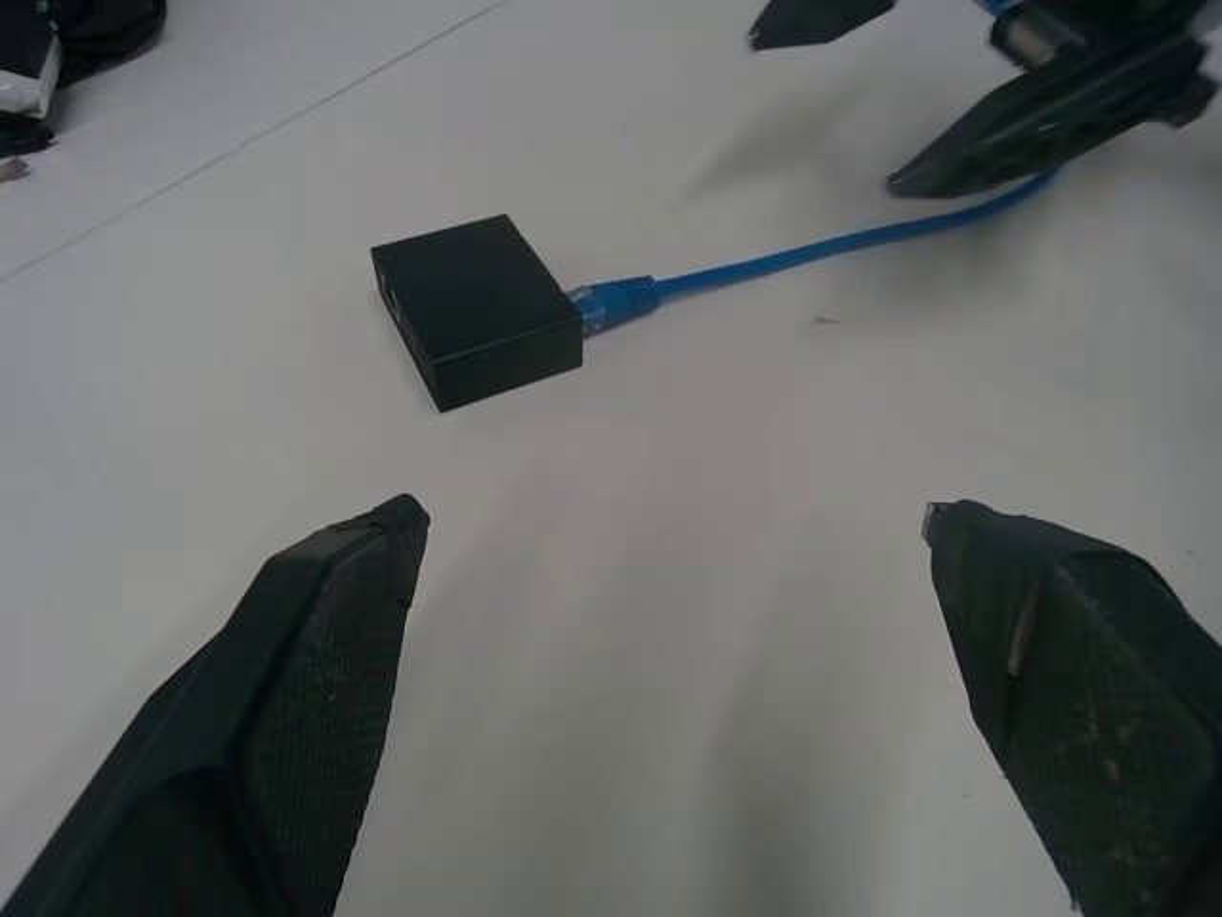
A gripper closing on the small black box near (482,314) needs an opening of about 4.5 cm.
